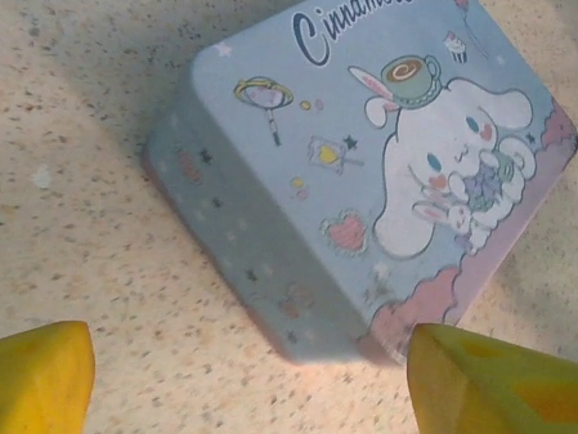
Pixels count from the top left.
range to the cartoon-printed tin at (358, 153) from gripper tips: 4.2 in.
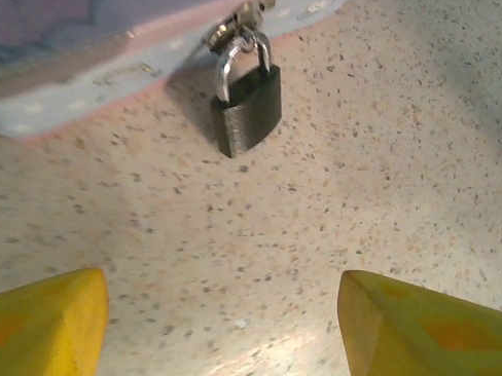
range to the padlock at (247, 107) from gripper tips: 3.0 in.
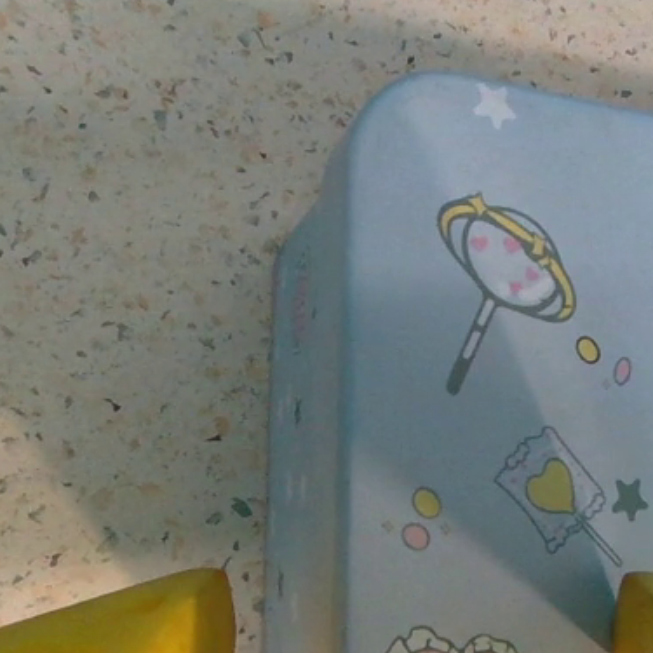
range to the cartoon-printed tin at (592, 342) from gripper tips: 1.7 in.
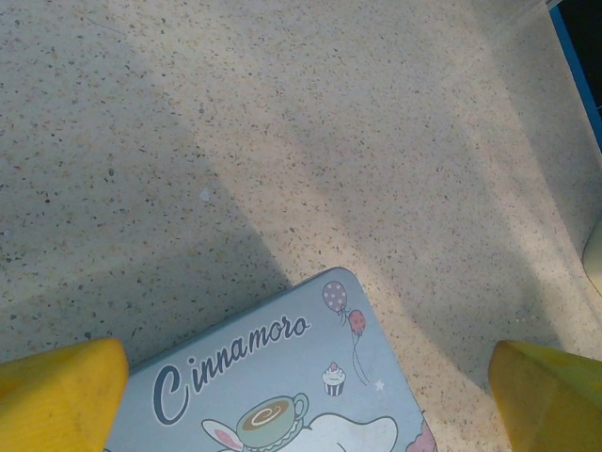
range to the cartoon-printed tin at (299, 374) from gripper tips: 4.0 in.
